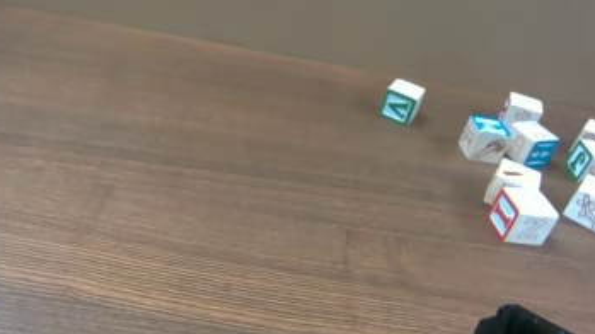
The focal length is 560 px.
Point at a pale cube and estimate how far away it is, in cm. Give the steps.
Location: (524, 215)
Edge pixels: (520, 243), (527, 189)
Size in the image = sqrt((527 - 520)^2 + (243 - 189)^2) = 54 px
True size ≈ 4.0 cm
Distance from the camera = focal length * true size / size in the image = 560 * 4.0 / 54 = 41.5 cm
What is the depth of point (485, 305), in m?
0.345
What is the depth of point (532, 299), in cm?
35.7
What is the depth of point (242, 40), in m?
0.618
